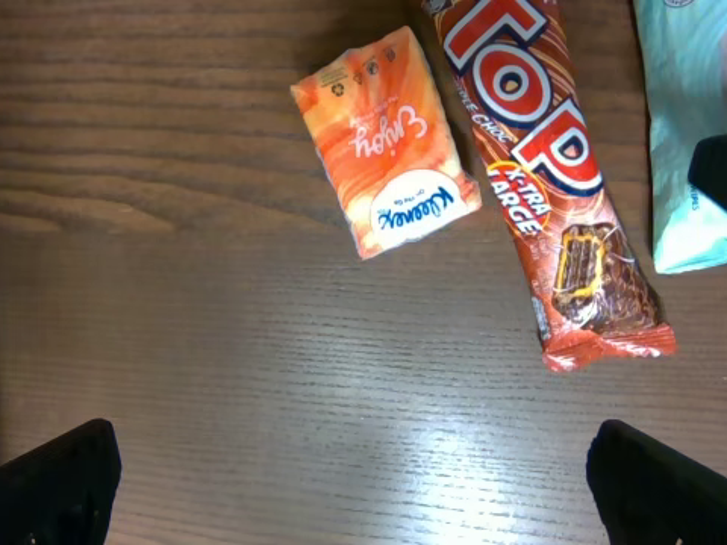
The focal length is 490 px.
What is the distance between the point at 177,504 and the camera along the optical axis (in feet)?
0.853

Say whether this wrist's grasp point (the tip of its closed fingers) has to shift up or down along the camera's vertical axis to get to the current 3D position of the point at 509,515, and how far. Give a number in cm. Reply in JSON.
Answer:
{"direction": "down", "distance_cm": 8.4}

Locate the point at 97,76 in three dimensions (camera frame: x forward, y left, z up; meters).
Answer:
(0.220, 0.121, 0.090)

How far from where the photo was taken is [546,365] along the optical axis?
0.223 metres

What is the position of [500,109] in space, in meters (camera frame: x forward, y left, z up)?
(0.186, -0.052, 0.061)

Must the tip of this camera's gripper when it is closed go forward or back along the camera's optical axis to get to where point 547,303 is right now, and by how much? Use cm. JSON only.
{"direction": "forward", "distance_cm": 10.7}

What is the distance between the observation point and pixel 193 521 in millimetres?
261

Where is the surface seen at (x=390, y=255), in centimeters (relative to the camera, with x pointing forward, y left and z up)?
(22.1, -1.2, 0.8)

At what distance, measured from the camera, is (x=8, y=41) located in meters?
0.221

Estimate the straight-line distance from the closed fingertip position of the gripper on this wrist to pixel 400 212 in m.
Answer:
0.108

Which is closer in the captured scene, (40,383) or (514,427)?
(514,427)

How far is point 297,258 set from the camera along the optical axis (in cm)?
22.6

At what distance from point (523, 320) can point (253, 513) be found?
0.170m

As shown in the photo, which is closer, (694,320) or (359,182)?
(359,182)

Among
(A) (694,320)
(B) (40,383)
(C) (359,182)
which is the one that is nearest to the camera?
(C) (359,182)

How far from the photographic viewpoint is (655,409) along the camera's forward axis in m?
0.221

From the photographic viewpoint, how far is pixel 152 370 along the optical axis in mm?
246

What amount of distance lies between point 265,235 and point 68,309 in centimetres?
11.2

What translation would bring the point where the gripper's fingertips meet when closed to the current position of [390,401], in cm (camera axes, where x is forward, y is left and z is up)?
(14.0, -1.6, -2.8)

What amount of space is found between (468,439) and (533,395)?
1.46 inches

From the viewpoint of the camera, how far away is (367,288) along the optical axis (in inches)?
8.87

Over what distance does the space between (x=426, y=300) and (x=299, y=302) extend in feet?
0.193

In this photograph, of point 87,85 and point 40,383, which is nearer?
point 87,85

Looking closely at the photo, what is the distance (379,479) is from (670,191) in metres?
0.180

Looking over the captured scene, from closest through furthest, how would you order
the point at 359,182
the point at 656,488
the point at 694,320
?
the point at 656,488 → the point at 359,182 → the point at 694,320

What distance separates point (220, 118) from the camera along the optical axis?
21.8 cm

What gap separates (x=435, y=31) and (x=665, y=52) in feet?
0.278
